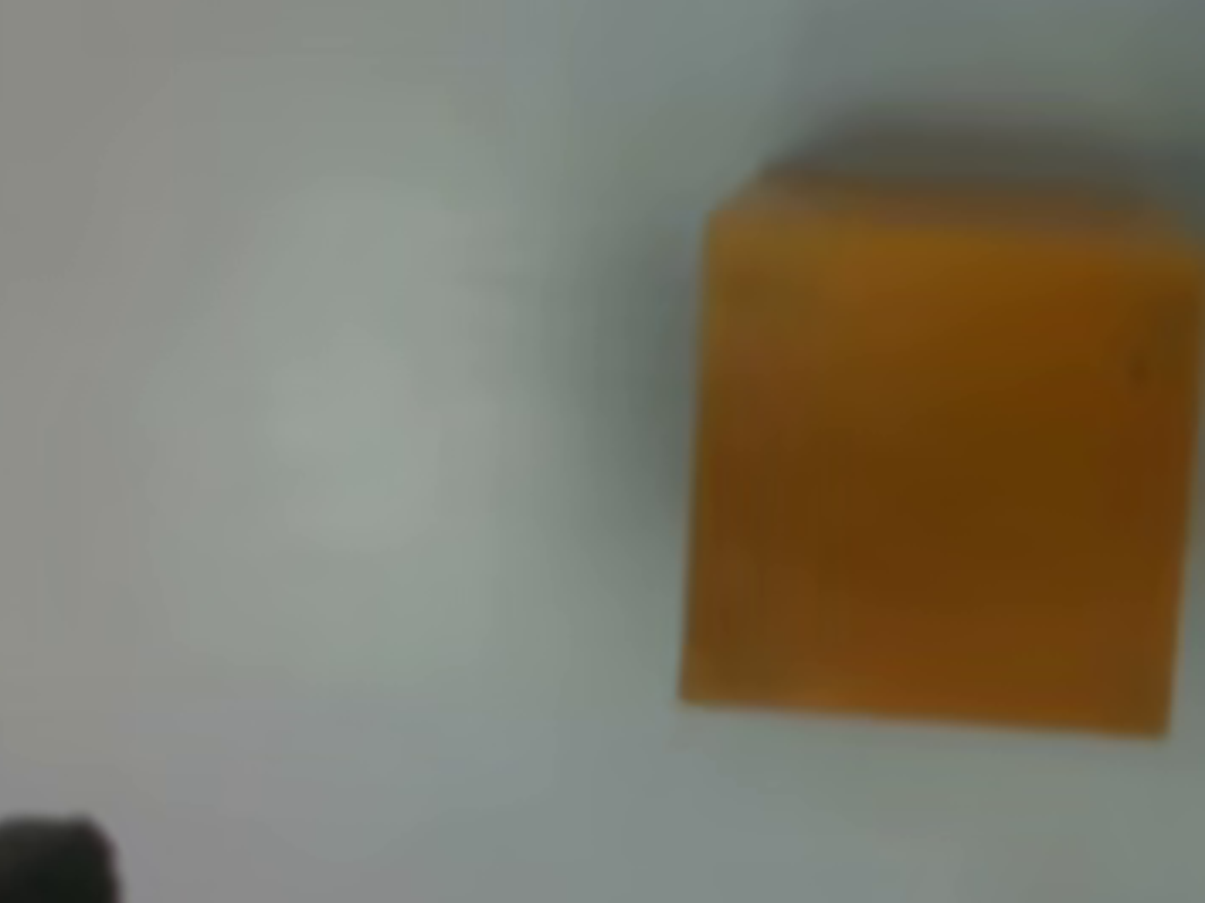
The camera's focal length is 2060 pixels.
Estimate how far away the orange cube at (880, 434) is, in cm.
16.4
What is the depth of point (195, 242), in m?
0.22
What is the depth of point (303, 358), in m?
0.22
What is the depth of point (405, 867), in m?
0.22
